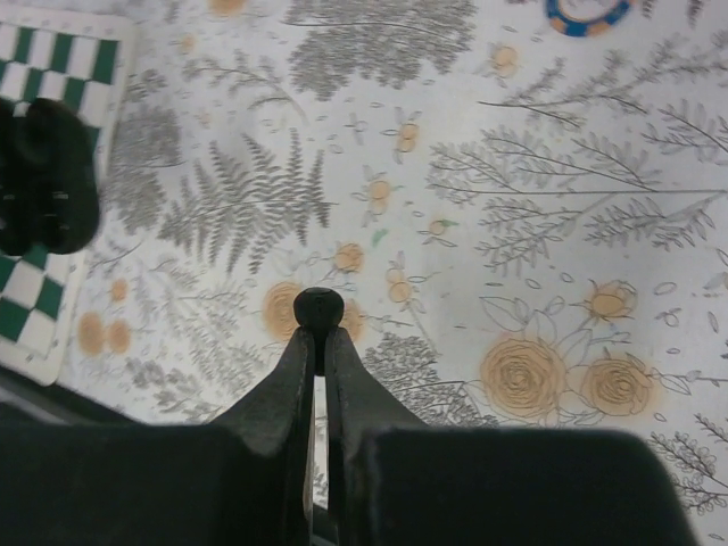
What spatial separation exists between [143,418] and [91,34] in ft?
1.12

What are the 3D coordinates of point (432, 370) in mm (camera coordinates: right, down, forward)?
(37, 53, 273)

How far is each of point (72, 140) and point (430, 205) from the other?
0.18 m

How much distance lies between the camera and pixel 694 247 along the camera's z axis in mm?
222

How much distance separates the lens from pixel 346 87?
303 millimetres

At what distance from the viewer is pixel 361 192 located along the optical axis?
0.972 ft

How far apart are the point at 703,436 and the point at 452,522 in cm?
23.9

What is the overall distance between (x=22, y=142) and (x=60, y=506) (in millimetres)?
216

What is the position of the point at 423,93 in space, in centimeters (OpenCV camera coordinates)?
(3.3, -10.1, 28.0)

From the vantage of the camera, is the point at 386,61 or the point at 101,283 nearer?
the point at 386,61

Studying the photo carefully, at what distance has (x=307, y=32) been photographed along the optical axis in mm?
317

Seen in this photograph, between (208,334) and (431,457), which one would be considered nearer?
(431,457)

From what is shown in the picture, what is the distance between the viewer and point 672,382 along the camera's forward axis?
0.733 ft

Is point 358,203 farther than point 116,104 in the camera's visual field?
No

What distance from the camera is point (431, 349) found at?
0.27 meters

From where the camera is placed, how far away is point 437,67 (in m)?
0.28

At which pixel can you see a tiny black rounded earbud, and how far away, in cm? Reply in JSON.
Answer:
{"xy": [320, 307], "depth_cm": 14.6}

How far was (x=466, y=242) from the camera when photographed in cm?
26.6
